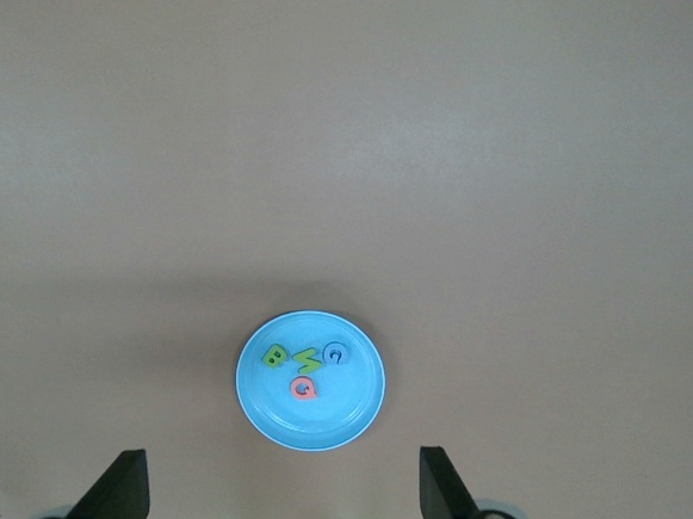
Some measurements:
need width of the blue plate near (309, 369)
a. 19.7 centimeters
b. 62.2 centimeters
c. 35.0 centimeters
a. 19.7 centimeters
